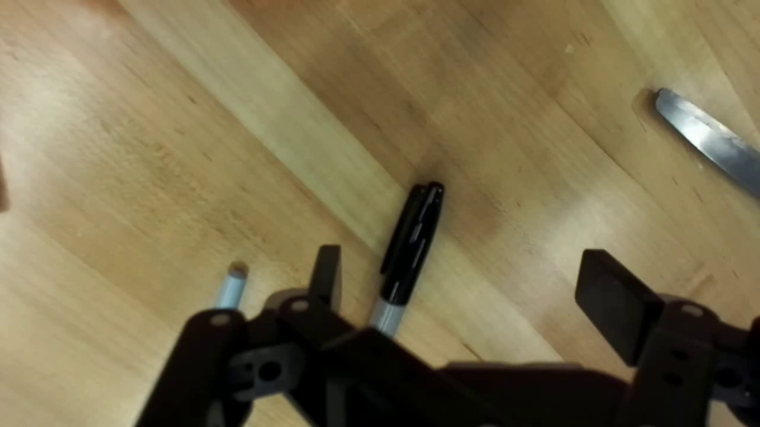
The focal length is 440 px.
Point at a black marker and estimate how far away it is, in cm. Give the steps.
Pixel: (405, 255)
Edges: (387, 249), (423, 263)
Size in pixels = √((423 − 387)² + (263 − 249)²) = 39 px
True size ≈ 1.5 cm
Depth = focal length × true size / size in pixels = 440 × 1.5 / 39 = 16.9 cm
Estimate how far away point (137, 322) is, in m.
0.169
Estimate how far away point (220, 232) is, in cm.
16.7
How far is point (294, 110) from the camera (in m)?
0.161
